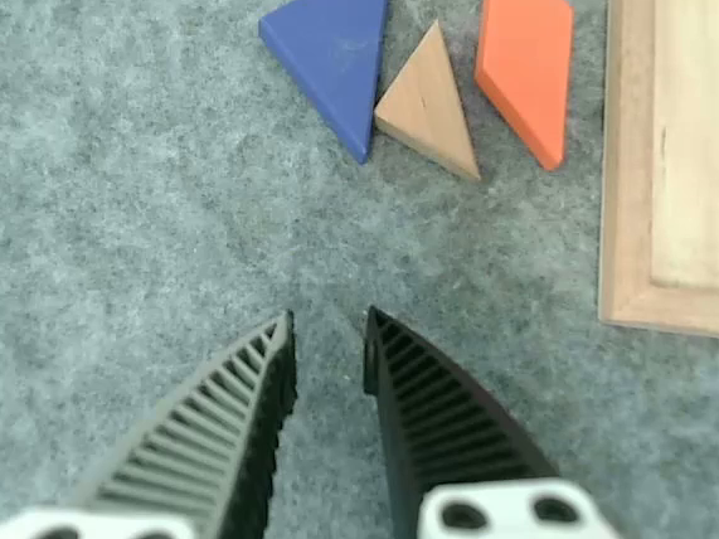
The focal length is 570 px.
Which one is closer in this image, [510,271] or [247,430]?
[247,430]

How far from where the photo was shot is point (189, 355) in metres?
0.148

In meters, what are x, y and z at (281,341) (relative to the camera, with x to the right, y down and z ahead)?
(-0.016, 0.015, 0.117)

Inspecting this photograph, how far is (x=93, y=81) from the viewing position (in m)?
0.162

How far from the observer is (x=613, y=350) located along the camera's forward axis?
15.2 centimetres

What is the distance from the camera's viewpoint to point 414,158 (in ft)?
0.527

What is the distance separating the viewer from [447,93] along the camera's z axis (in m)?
0.156

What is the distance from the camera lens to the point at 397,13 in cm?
17.0

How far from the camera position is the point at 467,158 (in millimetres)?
153

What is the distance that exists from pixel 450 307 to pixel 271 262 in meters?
0.050

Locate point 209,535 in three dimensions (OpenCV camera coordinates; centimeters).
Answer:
(-1.9, 3.3, 7.1)

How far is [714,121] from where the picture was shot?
0.538 ft

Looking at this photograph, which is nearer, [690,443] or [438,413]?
[438,413]

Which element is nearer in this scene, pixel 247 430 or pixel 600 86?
pixel 247 430

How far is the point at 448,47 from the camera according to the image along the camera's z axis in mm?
168

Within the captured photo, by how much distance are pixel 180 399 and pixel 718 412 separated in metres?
0.135

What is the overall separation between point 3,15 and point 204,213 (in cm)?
8.6

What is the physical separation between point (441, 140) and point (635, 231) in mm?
56

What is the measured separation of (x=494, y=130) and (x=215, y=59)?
8.3 cm

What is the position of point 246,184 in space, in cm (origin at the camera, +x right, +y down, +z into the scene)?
(-3.2, -2.4, 15.8)

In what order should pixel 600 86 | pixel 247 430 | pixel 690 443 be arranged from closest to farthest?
1. pixel 247 430
2. pixel 690 443
3. pixel 600 86

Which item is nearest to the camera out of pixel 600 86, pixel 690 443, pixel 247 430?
pixel 247 430

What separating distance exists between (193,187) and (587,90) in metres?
0.118
